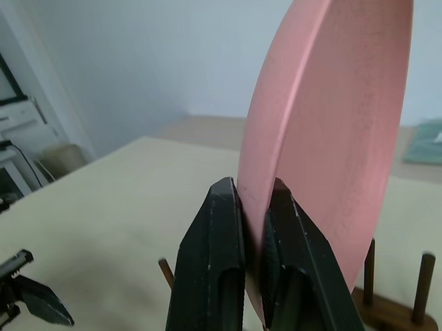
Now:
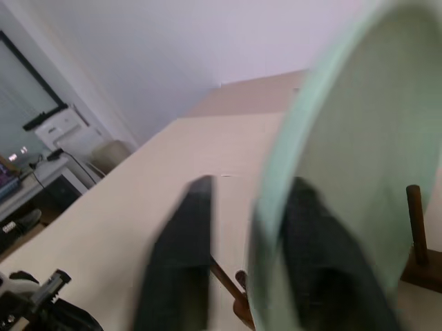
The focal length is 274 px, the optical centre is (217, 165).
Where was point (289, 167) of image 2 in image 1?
moved
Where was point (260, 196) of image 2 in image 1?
moved
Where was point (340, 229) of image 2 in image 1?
on the gripper
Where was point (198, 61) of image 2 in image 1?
[174, 88]
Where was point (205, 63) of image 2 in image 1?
[180, 92]
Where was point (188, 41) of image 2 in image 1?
[169, 68]
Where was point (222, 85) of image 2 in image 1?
[192, 115]
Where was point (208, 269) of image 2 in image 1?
on the gripper
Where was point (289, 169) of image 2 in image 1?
moved
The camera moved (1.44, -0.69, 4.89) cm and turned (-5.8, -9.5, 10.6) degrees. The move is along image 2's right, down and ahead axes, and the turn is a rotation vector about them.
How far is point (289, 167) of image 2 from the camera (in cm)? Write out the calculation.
In image 1: it moved, so can't triangulate
Depth by eye: about 7.4 cm
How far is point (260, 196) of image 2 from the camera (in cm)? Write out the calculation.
In image 1: it moved, so can't triangulate
Depth by eye: about 8.4 cm
